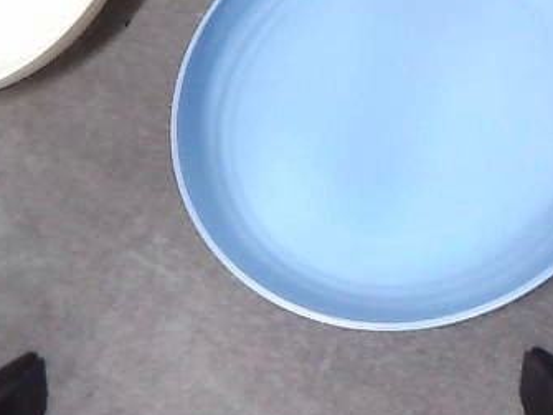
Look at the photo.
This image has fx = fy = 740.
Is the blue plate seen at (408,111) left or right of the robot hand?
right
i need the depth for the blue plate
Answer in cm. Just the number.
33.4
